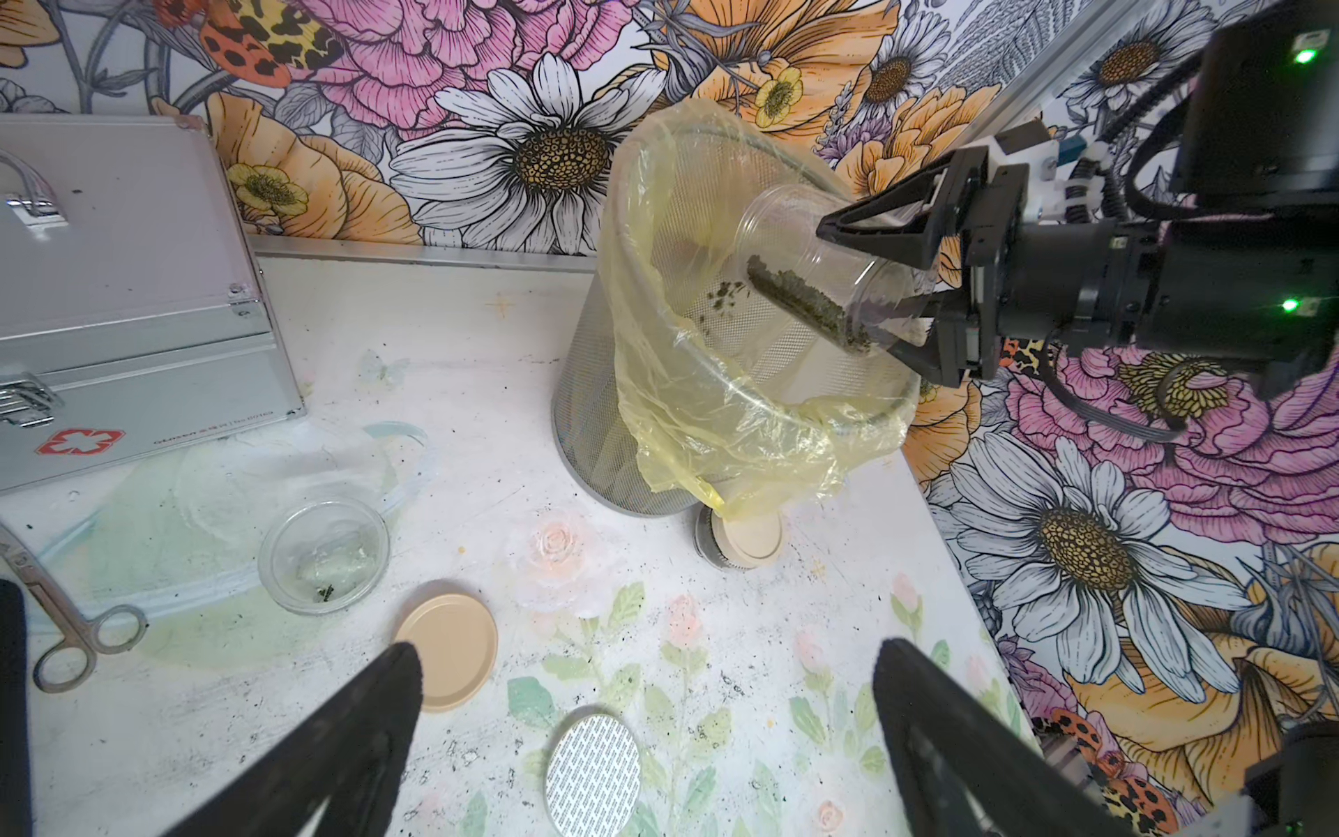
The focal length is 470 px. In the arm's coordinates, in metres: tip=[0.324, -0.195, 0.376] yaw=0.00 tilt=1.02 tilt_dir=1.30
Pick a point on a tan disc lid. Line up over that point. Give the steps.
Tan disc lid: pixel (448, 629)
Going straight down, the gripper lands at: (484, 675)
Error right in the image ≈ -0.033 m
Error up in the image ≈ 0.032 m
Image right, in the arm's axes = (cos(yaw), sin(yaw)) = (cos(0.00), sin(0.00)) = (1.000, 0.000)
Image up, in the arm's axes = (-sin(yaw), cos(yaw)) = (0.000, 1.000)
Move = error right × image right + error up × image up = -0.033 × (1.000, 0.000) + 0.032 × (0.000, 1.000) = (-0.033, 0.032) m
Goal = tip + move = (0.324, -0.195) + (-0.033, 0.032) = (0.291, -0.163) m
Length of the move = √((-0.033)² + 0.032²) = 0.046 m
Lined up to begin with (within 0.02 m)? 0.046 ≥ 0.02, so no
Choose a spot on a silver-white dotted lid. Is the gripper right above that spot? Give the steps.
Silver-white dotted lid: pixel (593, 782)
Going straight down, the gripper lands at: (484, 675)
Error right in the image ≈ 0.097 m
Error up in the image ≈ -0.073 m
Image right, in the arm's axes = (cos(yaw), sin(yaw)) = (cos(0.00), sin(0.00)) = (1.000, 0.000)
Image up, in the arm's axes = (-sin(yaw), cos(yaw)) = (0.000, 1.000)
Move = error right × image right + error up × image up = 0.097 × (1.000, 0.000) + (-0.073) × (0.000, 1.000) = (0.097, -0.073) m
Goal = tip + move = (0.324, -0.195) + (0.097, -0.073) = (0.421, -0.268) m
Length of the move = √(0.097² + (-0.073)²) = 0.121 m
Lined up (within 0.02 m)? 0.121 ≥ 0.02, so no
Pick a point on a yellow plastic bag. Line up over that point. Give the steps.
Yellow plastic bag: pixel (708, 364)
Going straight down, the gripper lands at: (484, 675)
Error right in the image ≈ 0.071 m
Error up in the image ≈ 0.141 m
Image right, in the arm's axes = (cos(yaw), sin(yaw)) = (cos(0.00), sin(0.00)) = (1.000, 0.000)
Image up, in the arm's axes = (-sin(yaw), cos(yaw)) = (0.000, 1.000)
Move = error right × image right + error up × image up = 0.071 × (1.000, 0.000) + 0.141 × (0.000, 1.000) = (0.071, 0.141) m
Goal = tip + move = (0.324, -0.195) + (0.071, 0.141) = (0.395, -0.054) m
Length of the move = √(0.071² + 0.141²) = 0.158 m
Lined up to begin with (within 0.02 m)? 0.158 ≥ 0.02, so no
